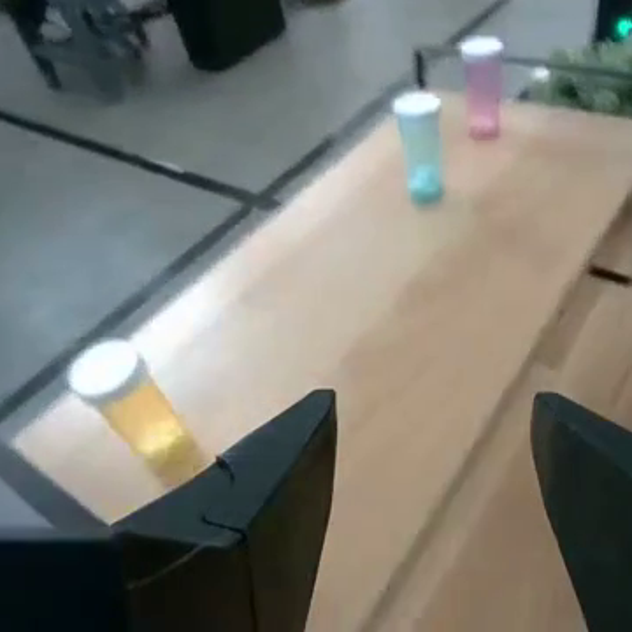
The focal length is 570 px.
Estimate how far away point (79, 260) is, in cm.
208.3
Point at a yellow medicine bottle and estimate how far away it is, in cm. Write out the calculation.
Location: (137, 408)
Endpoints: (115, 429), (164, 396)
Apparent size = √((164 − 115)² + (429 − 396)²) = 59 px
Actual size ≈ 2.2 cm
Distance from the camera = focal length × actual size / apparent size = 570 × 2.2 / 59 = 21.3 cm
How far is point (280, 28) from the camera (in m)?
3.273
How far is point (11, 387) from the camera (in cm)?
169.9
